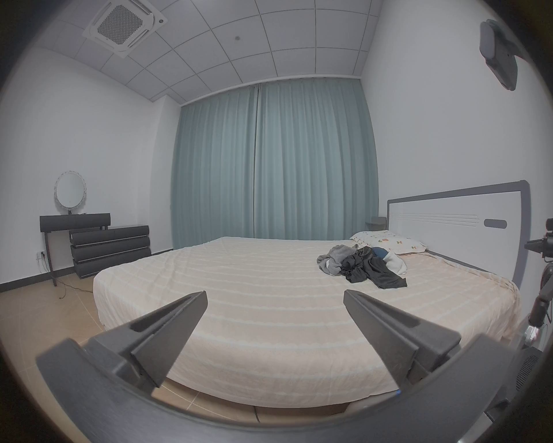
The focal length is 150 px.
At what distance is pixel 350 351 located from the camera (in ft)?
0.806

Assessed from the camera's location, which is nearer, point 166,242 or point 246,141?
point 246,141

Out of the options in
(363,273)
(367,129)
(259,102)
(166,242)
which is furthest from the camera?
(166,242)

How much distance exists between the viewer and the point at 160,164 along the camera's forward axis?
2039 millimetres

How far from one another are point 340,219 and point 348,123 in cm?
136.0

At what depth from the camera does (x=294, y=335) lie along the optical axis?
0.316m

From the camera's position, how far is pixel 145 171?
73.85 inches

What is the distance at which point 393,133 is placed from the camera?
3.936ft

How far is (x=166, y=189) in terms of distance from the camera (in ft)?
7.225

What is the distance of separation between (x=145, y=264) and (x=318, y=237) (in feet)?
5.841

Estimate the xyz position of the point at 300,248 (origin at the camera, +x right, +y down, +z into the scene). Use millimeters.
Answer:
(212, 230, 1263)

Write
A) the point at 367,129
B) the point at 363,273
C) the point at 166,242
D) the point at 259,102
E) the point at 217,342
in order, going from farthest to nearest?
the point at 166,242
the point at 259,102
the point at 367,129
the point at 363,273
the point at 217,342

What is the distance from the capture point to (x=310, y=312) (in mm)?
409

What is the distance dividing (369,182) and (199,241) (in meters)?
2.659

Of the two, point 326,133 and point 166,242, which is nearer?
point 326,133

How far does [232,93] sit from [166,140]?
54.98 inches

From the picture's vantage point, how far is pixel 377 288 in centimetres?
49.6

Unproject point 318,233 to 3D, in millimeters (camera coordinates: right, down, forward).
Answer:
(555, 152, 1879)

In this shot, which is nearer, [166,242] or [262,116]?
[262,116]

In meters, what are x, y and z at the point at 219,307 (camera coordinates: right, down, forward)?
(-0.182, 0.277, 0.425)

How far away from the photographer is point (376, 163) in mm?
1718

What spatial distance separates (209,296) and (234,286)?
0.377 feet

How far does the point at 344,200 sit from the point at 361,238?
2.172 feet
